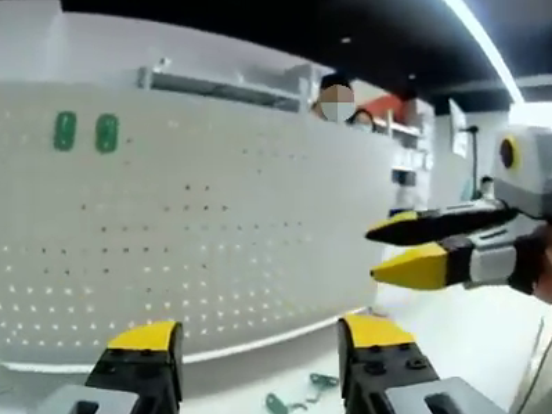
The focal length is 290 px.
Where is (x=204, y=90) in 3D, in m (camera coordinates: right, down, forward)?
(-0.643, -1.044, 2.451)

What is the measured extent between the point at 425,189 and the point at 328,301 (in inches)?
179.99

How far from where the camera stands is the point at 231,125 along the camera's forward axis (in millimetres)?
373

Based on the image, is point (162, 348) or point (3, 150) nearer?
point (162, 348)

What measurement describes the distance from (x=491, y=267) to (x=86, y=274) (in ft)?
1.278

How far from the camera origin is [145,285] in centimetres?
33.5

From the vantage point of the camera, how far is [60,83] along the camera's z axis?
0.797ft

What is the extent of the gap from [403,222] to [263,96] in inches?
106.66

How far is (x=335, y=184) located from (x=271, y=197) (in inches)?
5.12

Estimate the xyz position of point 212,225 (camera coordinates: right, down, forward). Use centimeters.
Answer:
(-8.2, 2.4, 37.6)

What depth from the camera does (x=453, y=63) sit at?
3270mm

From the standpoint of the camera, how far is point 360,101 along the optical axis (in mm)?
3969

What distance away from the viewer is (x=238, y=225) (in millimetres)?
398

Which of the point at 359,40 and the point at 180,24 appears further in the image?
the point at 359,40

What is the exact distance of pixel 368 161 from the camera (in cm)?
53.9

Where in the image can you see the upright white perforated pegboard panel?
[181, 219]

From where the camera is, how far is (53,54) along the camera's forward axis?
185.2 centimetres

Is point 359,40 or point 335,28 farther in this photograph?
point 359,40
